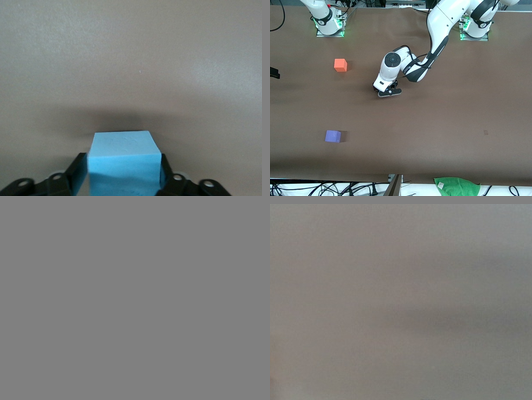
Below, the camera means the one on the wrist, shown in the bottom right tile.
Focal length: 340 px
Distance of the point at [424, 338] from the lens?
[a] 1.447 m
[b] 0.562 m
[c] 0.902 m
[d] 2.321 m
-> b
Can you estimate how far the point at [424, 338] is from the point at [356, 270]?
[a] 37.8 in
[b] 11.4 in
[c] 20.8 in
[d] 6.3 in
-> d
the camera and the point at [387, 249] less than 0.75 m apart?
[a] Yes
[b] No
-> a
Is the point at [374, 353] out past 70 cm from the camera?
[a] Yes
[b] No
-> b
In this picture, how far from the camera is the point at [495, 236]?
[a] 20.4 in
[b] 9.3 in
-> a
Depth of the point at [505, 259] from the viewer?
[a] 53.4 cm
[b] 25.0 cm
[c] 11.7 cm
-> a
